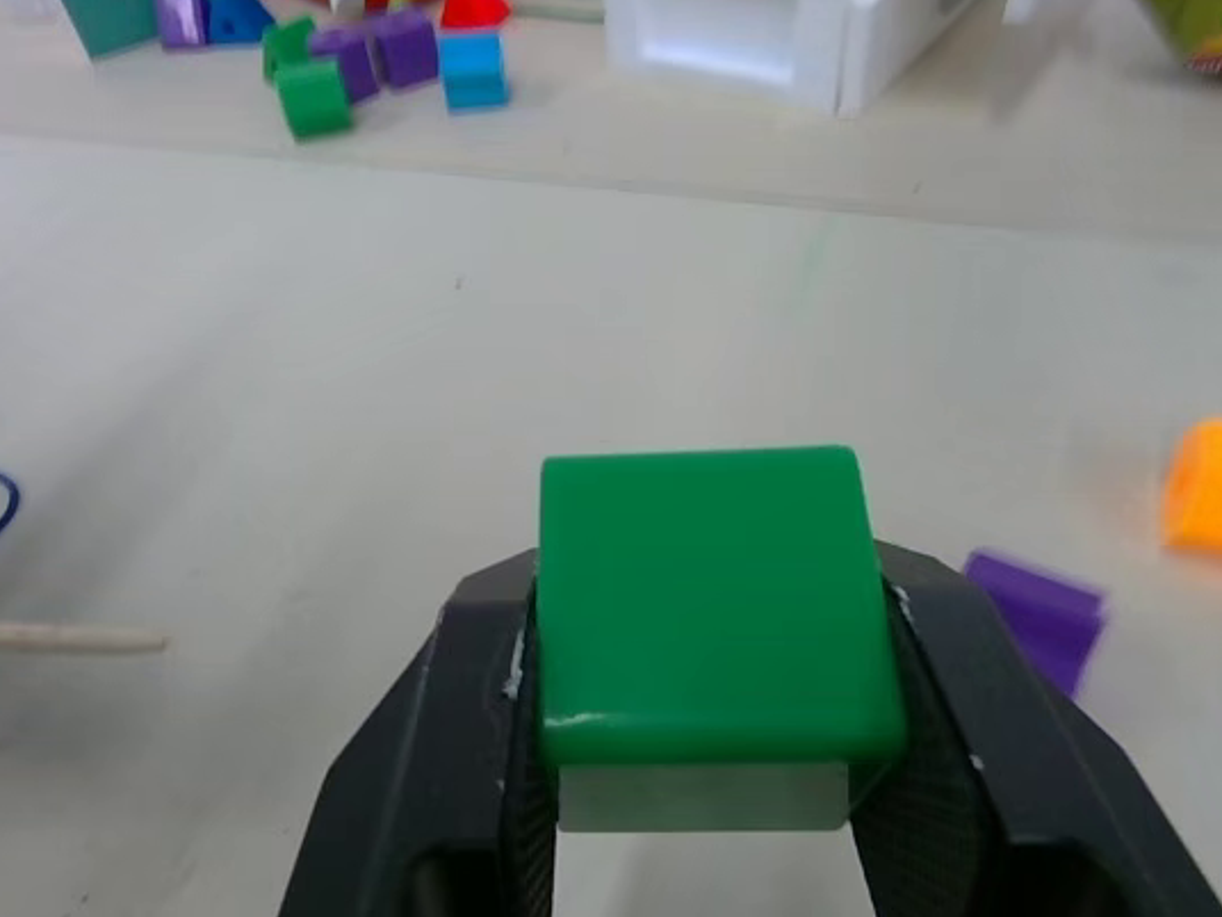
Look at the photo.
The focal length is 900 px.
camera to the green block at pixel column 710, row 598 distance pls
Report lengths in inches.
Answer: 2.9
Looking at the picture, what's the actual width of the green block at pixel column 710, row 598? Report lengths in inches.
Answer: 1.1
